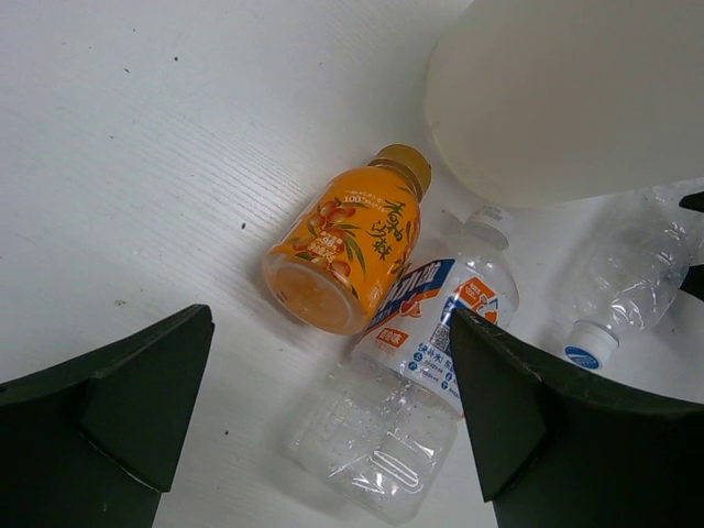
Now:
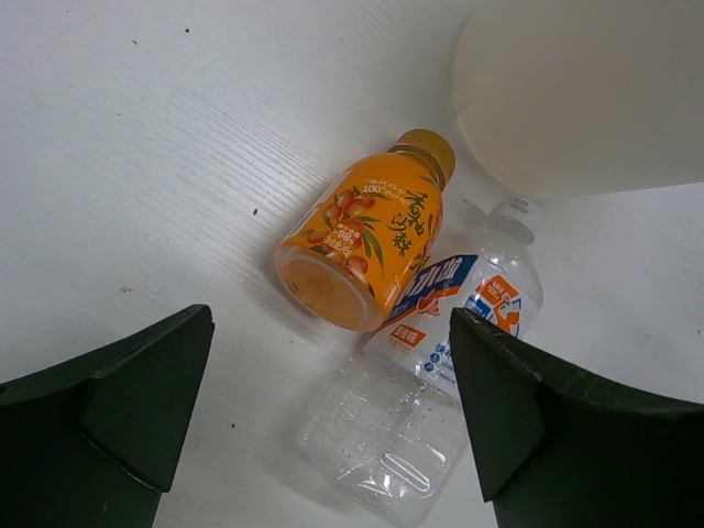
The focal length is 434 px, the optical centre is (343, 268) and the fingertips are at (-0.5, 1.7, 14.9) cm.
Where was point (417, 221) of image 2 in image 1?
[396, 228]
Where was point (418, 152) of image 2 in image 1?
[396, 165]
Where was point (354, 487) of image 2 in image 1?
[345, 485]
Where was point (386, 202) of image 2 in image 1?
[366, 211]
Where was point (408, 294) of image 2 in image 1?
[392, 299]
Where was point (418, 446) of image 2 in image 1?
[406, 442]
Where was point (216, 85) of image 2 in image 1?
[204, 108]
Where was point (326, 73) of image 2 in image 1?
[307, 95]
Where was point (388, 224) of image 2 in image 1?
[368, 230]
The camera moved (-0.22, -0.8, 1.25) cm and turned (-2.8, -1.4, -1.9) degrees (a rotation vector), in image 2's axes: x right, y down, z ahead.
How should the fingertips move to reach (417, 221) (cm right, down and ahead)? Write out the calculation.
Match in image 1: (396, 228)
Lens distortion: small
Corrected for the turn = (396, 228) rotated by (2.8, 1.4, 1.9) degrees = (409, 208)
Shift in y = 208 - 221 = -13 px
Pixels from centre = 208 - 268 = -60 px
Depth = (focal length · move down - pixels from centre · move ahead) / shift = (434 · (-0.8) - (-60) · 1.25) / (-13) = (-347.2 - (-75)) / (-13) = -272.2 / (-13) = 20.9 cm
Right of the camera = (x - centre x) · depth / focal length = (417 - 343) · 20.9 / 434 = 3.6 cm
Down from the camera = (y - centre y) · depth / focal length = (221 - 268) · 20.9 / 434 = -2.3 cm
From the fingertips = (right, down, depth) - fingertips = (3.6, -2.3, 20.9) - (-0.5, 1.7, 14.9) = (4.1, -4.0, 6.0) cm
Would the fingertips close on that exact spot? no
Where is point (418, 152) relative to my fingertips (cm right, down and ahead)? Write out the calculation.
Match in image 1: (396, 165)
Lens distortion: small
Corrected for the turn = (396, 165) rotated by (2.8, 1.4, 1.9) degrees = (411, 144)
Shift in y = 144 - 152 = -8 px, too small to triangulate
Depth ≈ 24.2 cm
Right of the camera = (x - centre x) · depth / focal length = (418 - 343) · 24.2 / 434 = 4.2 cm
Down from the camera = (y - centre y) · depth / focal length = (152 - 268) · 24.2 / 434 = -6.5 cm
From the fingertips = (right, down, depth) - fingertips = (4.2, -6.5, 24.2) - (-0.5, 1.7, 14.9) = (4.7, -8.2, 9.3) cm
Would the fingertips close on that exact spot? no
